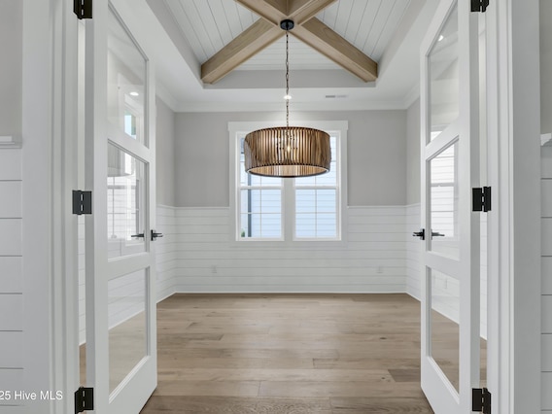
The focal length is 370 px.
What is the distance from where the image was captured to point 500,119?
3.99 feet

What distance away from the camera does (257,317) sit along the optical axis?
3716 mm

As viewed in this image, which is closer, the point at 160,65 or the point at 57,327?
the point at 57,327

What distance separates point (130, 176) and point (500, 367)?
68.5 inches

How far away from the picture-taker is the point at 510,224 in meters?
1.17

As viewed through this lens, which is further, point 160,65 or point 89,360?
point 160,65

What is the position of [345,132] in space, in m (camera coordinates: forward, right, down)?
(5.10, 0.97, -1.04)

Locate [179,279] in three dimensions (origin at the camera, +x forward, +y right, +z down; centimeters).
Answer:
(516, -135, 101)

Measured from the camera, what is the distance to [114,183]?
5.39 ft

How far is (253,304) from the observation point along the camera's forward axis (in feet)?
14.2

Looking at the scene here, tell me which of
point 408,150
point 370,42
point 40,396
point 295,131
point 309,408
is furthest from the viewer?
point 408,150

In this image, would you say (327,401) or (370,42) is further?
(370,42)

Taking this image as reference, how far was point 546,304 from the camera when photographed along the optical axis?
3.88 ft

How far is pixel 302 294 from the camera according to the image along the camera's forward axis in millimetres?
4890

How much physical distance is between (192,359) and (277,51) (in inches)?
130

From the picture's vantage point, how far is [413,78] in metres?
4.25

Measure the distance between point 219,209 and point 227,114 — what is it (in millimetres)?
1355

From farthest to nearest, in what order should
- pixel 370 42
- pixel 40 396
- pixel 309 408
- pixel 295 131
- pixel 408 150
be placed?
pixel 408 150 → pixel 370 42 → pixel 295 131 → pixel 309 408 → pixel 40 396

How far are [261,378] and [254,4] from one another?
2.86 m

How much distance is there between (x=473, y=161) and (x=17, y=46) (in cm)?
167

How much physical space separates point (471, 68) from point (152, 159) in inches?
64.3

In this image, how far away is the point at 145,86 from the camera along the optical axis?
79.1 inches

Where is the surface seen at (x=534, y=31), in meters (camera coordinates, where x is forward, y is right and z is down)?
(1.17, 0.84, -0.57)
